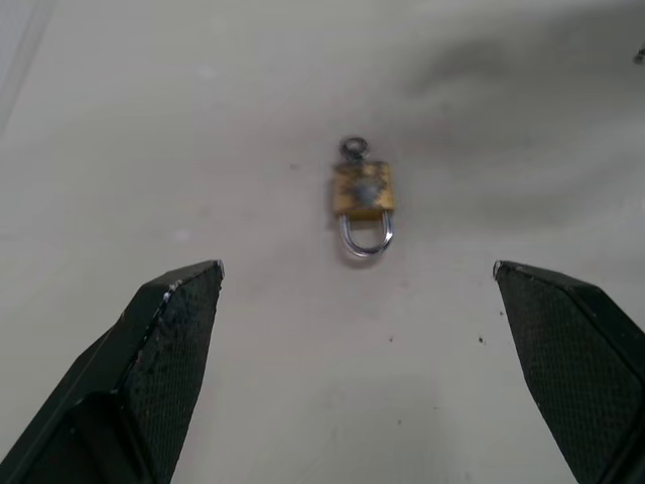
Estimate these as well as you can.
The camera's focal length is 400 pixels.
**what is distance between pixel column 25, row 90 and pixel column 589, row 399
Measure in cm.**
24.7 centimetres.

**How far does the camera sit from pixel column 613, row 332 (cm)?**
6.5 centimetres.

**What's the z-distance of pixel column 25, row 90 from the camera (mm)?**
190 millimetres.

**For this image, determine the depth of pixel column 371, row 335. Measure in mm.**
137 millimetres.

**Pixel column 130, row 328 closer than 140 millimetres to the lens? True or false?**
True.

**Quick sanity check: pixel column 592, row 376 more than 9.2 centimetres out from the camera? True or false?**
False.

